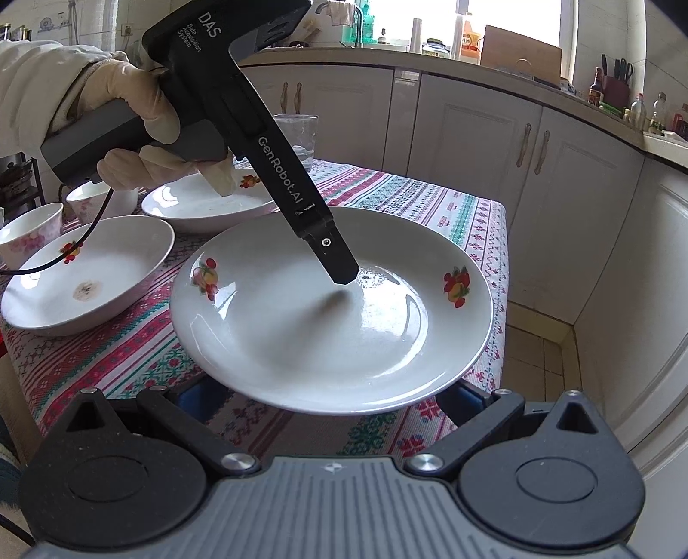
- white plate (x, y): 330,309
- deep bowl visible: yep
